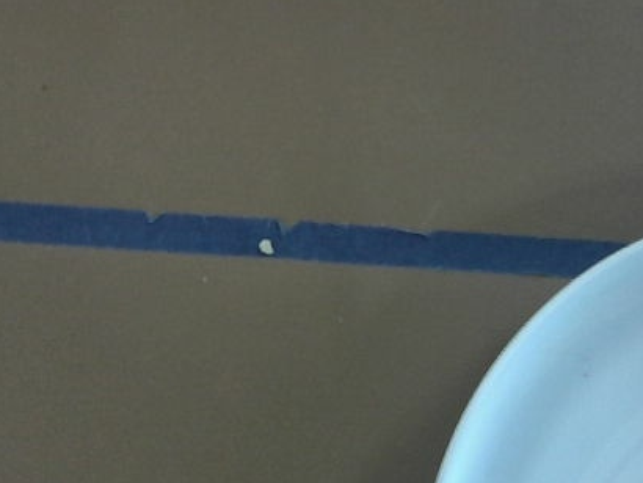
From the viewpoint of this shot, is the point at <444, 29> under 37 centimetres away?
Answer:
yep
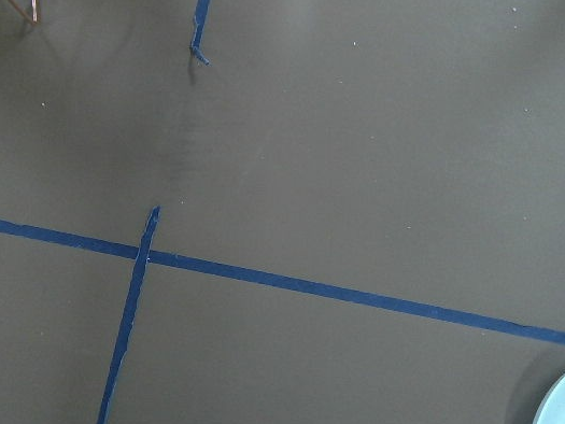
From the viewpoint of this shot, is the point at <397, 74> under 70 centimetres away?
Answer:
yep
